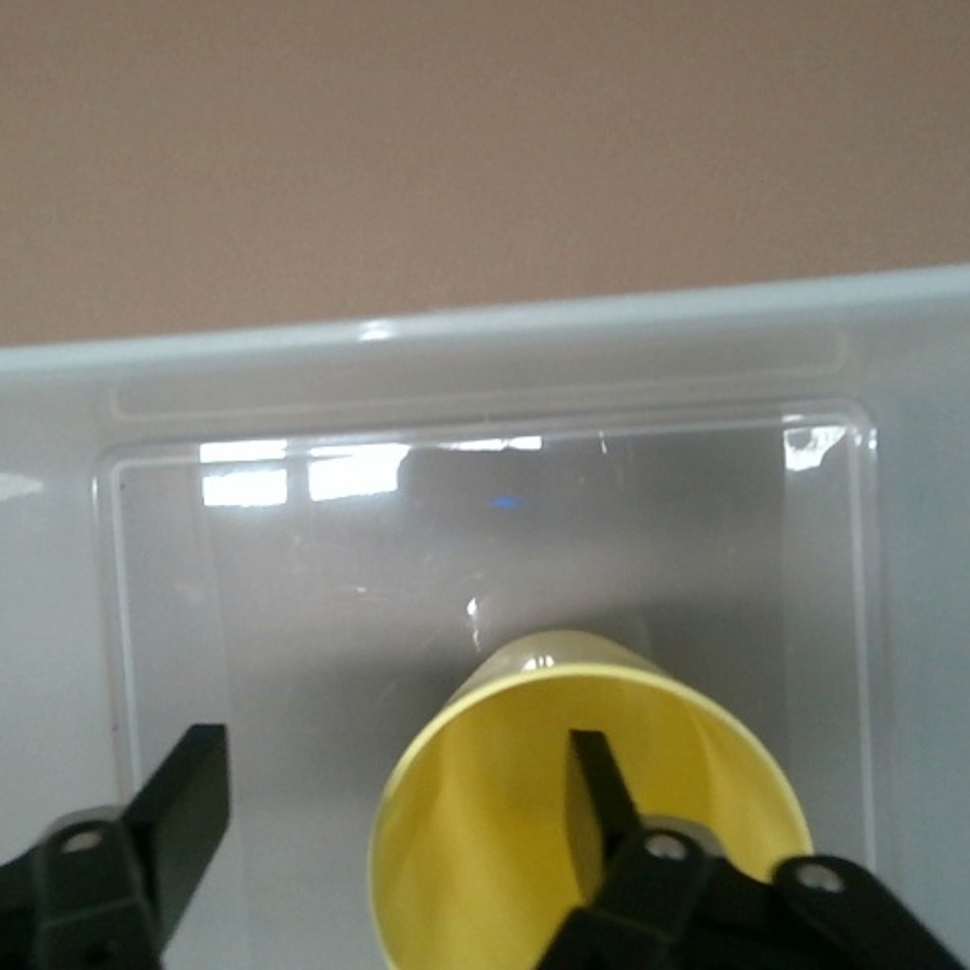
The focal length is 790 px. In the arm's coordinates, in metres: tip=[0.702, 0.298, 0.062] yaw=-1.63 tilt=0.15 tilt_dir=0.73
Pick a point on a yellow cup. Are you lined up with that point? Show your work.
Yellow cup: pixel (473, 888)
Where the gripper would land: (397, 789)
Error right in the image: about 0.015 m
Error up in the image: about -0.028 m
Image right, in the arm's axes = (cos(yaw), sin(yaw)) = (cos(-1.63), sin(-1.63)) = (-0.059, -0.998)
Image up, in the arm's axes = (-sin(yaw), cos(yaw)) = (0.998, -0.059)
Move = error right * image right + error up * image up = 0.015 * (-0.059, -0.998) + (-0.028) * (0.998, -0.059) = (-0.029, -0.013) m
New position = tip + move = (0.702, 0.298) + (-0.029, -0.013) = (0.673, 0.285) m
Length of the move = sqrt((-0.029)^2 + (-0.013)^2) = 0.032 m
Lined up (within 0.02 m)? 0.032 >= 0.02, so no
